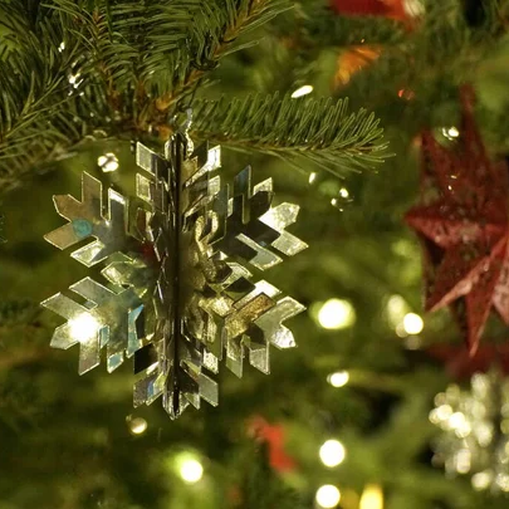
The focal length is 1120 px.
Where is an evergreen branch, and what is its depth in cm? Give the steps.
Location: (294, 130)
Endpoints: (194, 114), (385, 145)
Span in the image = √((385 − 194)² + (145 − 114)²) = 193 px
Real span ≈ 7.0 cm
Distance = focal length × real span / span in the image = 1120 × 7.0 / 193 = 40.6 cm
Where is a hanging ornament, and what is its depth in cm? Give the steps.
Location: (176, 274)
Endpoints: (153, 400), (201, 146)
Span in the image = √((201 − 153)² + (400 − 146)²) = 258 px
Real span ≈ 9.5 cm
Distance = focal length × real span / span in the image = 1120 × 9.5 / 258 = 41.2 cm
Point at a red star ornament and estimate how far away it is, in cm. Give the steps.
Location: (465, 229)
Endpoints: (460, 91), (475, 350)
Span in the image = √((475 − 460)² + (350 − 91)²) = 259 px
Real span ≈ 11.5 cm
Distance = focal length × real span / span in the image = 1120 × 11.5 / 259 = 49.7 cm
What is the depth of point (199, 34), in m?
0.386
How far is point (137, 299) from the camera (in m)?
0.410
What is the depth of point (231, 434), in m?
0.602
